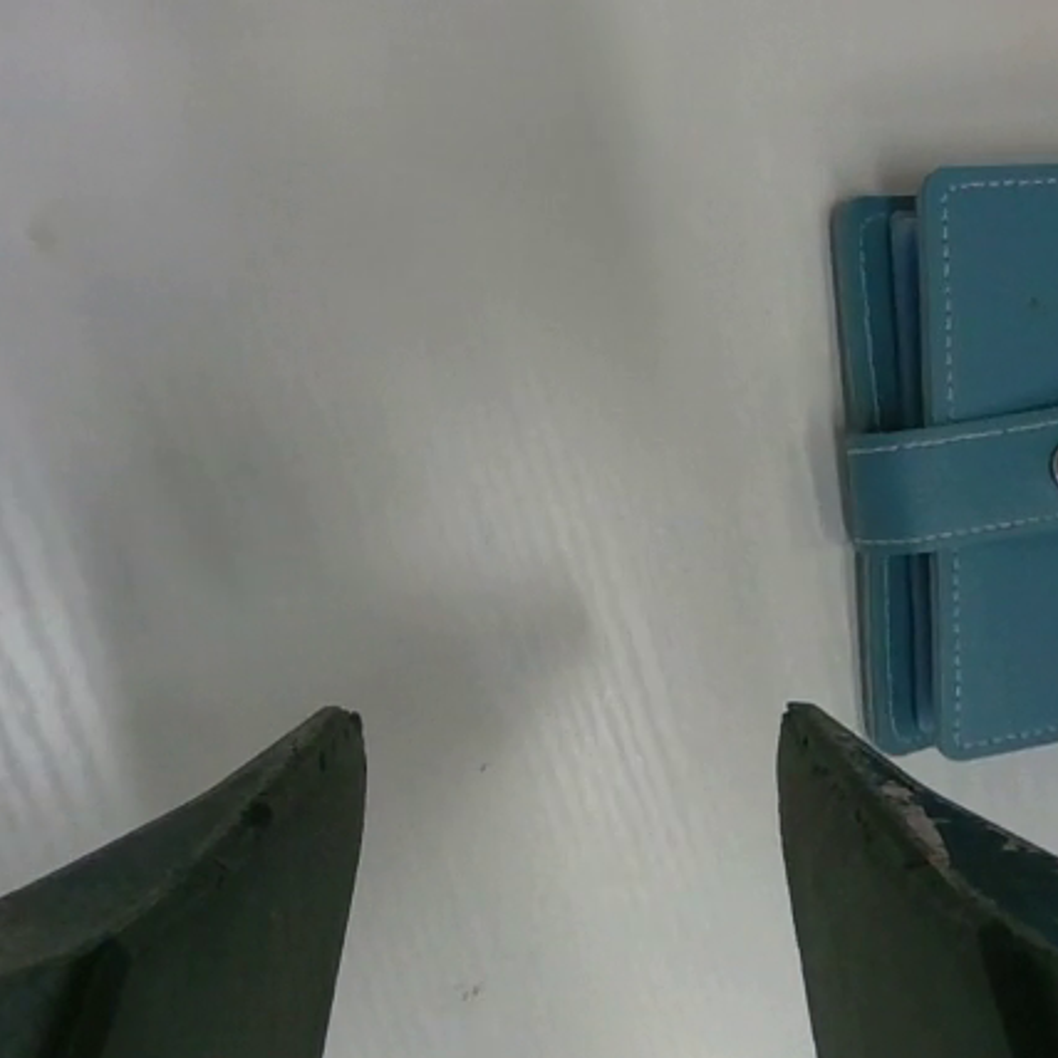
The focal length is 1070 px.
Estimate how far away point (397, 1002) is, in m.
0.185
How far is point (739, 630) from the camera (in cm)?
19.6
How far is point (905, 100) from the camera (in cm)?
19.2
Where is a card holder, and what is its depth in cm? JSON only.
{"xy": [1027, 278], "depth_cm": 18.4}
